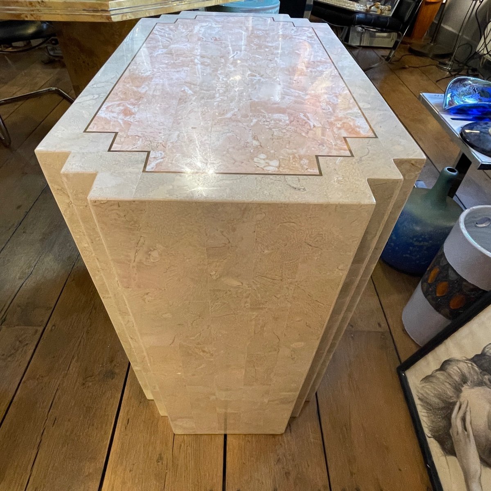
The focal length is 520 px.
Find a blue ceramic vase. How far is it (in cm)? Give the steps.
Pixel: (422, 226)
Edges: (399, 270), (454, 169)
Apparent size = √((454 − 399)² + (270 − 169)²) = 115 px
Real size ≈ 38.8 cm
Distance = focal length × real size ÷ apparent size = 520 × 38.8 ÷ 115 = 175.4 cm
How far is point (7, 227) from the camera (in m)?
2.05
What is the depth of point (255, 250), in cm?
95.7
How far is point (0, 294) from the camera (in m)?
1.78
